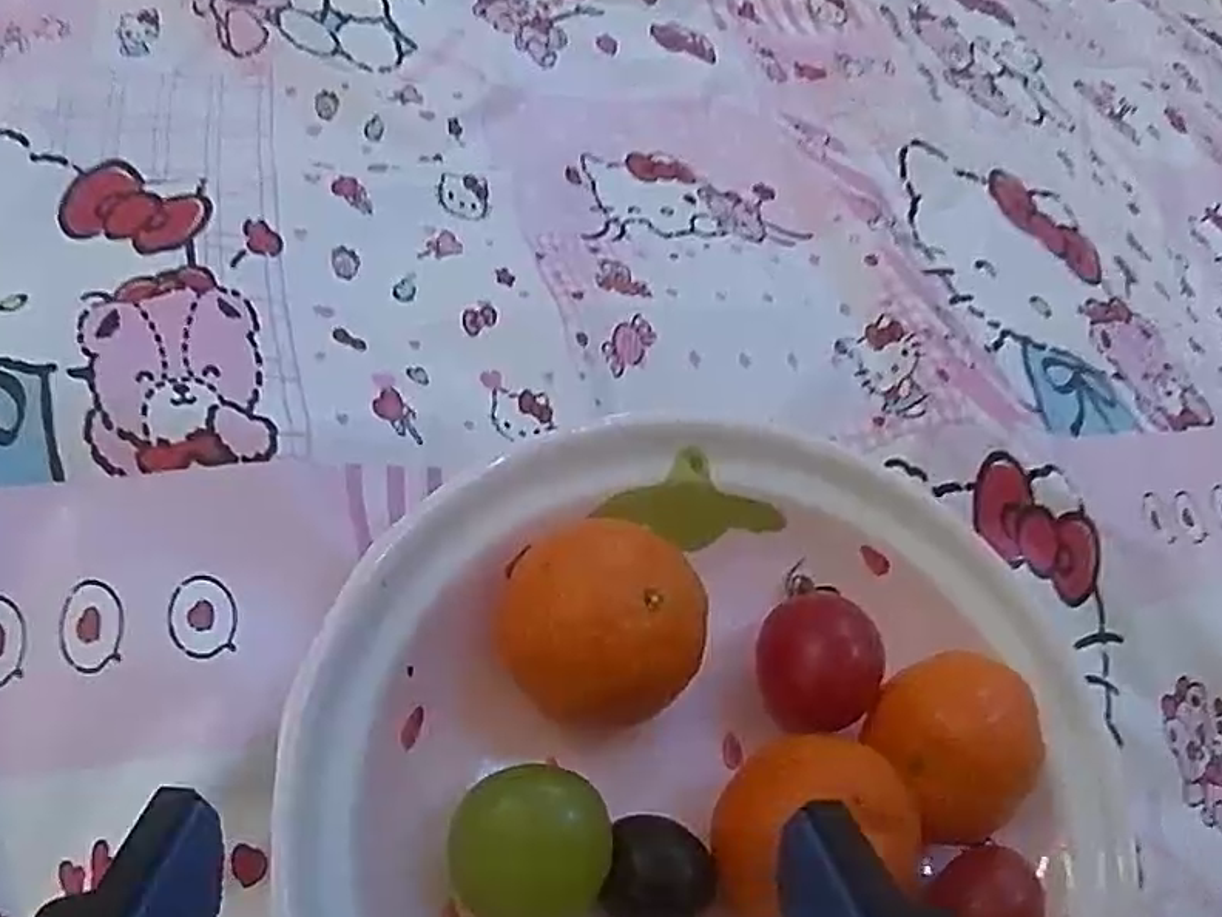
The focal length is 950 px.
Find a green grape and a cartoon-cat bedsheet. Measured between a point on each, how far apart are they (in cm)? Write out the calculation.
Green grape: at (528, 849), depth ~ 16.8 cm
Cartoon-cat bedsheet: at (27, 436), depth ~ 18.5 cm
Gap in the image plane ~ 13.3 cm
Depth gap = 18.5 - 16.8 = 1.7 cm
Distance = sqrt(gap in the image plane**2 + depth gap**2) = sqrt(13.3**2 + 1.7**2) = 13.4 cm
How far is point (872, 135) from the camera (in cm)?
31.9
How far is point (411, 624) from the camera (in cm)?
18.9
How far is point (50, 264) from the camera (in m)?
0.217
